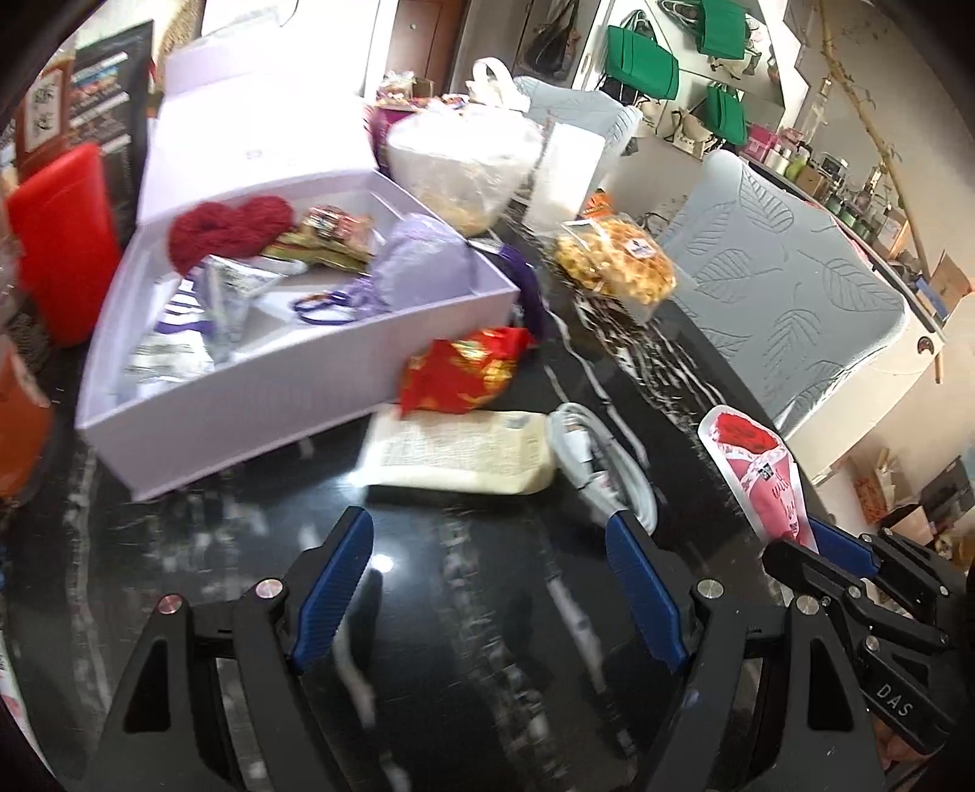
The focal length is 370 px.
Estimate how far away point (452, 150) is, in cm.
25.8
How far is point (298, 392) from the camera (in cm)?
15.0
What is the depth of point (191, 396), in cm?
11.4
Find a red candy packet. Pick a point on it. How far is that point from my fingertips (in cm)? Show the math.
Where the fingertips would meet: pixel (484, 509), depth ≈ 13.1 cm
Red candy packet: pixel (455, 378), depth ≈ 16.4 cm
Ahead = object depth - fingertip depth = 16.4 - 13.1 = 3.3 cm
Right of the fingertips ≈ -1.3 cm
Down from the fingertips ≈ -5.0 cm
Total distance = sqrt(ahead^2 + right^2 + down^2) = sqrt(3.3^2 + (-1.3)^2 + (-5.0)^2) = 6.1 cm
